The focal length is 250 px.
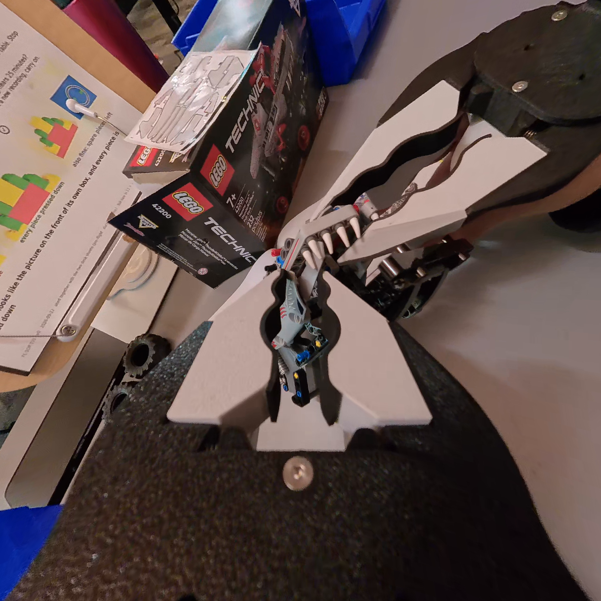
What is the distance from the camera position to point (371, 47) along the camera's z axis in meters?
0.380

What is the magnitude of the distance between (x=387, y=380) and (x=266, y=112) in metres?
0.290

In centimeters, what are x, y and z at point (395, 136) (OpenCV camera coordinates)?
(5.2, -8.9, 13.8)

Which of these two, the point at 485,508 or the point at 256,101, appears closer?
the point at 485,508

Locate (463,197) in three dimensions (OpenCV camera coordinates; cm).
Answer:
(7.7, -4.9, 12.0)

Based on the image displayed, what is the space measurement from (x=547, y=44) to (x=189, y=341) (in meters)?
0.208

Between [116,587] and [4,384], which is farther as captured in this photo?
[4,384]

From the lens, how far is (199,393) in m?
0.070

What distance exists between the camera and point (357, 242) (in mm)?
135

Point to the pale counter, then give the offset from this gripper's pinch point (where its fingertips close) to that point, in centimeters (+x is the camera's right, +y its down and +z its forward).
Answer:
(507, 341), offset (16.7, 4.8, 5.0)

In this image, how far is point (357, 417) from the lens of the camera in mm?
67

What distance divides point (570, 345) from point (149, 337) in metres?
0.409

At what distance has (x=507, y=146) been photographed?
0.389 feet

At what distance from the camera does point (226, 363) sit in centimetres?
7.9

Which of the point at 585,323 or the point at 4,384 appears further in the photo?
the point at 4,384

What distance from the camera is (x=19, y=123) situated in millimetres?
223

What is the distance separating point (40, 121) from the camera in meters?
0.230
